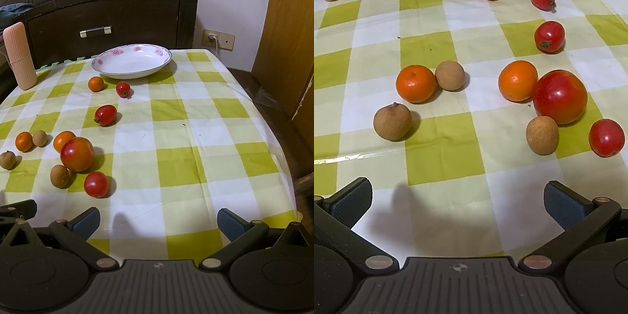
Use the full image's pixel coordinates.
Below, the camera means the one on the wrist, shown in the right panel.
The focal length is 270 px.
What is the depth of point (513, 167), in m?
0.192
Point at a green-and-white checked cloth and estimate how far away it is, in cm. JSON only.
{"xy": [424, 162], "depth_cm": 19.7}
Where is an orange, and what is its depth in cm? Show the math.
Pixel: (517, 80)
Edge pixels: (510, 101), (524, 60)
Size in the image = √((524 - 510)² + (101 - 60)²) = 43 px
Physical size ≈ 3.6 cm
Distance = focal length × physical size / size in the image = 270 × 3.6 / 43 = 22.6 cm
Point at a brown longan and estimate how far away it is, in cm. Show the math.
Pixel: (542, 135)
Edge pixels: (539, 116), (545, 155)
Size in the image = √((545 - 539)² + (155 - 116)²) = 39 px
Physical size ≈ 2.9 cm
Distance = focal length × physical size / size in the image = 270 × 2.9 / 39 = 20.1 cm
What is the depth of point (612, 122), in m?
0.184
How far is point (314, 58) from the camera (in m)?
0.271
